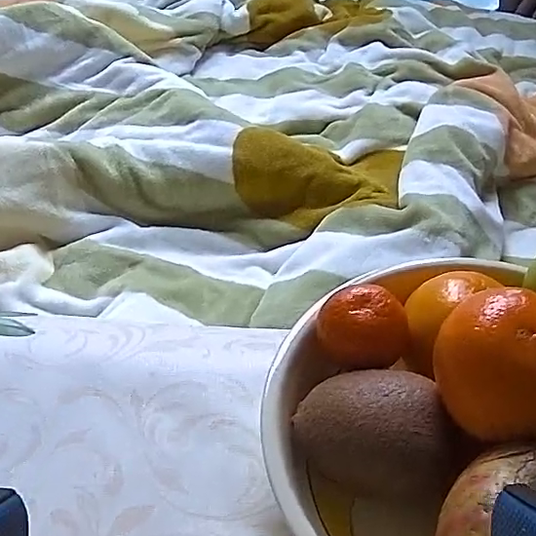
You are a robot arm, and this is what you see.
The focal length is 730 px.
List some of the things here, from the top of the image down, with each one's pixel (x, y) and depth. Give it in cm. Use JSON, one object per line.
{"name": "orange fruit", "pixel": [428, 306], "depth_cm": 29.3}
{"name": "orange fruit", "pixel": [359, 325], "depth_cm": 28.3}
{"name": "brown kiwi", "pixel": [384, 434], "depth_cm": 25.2}

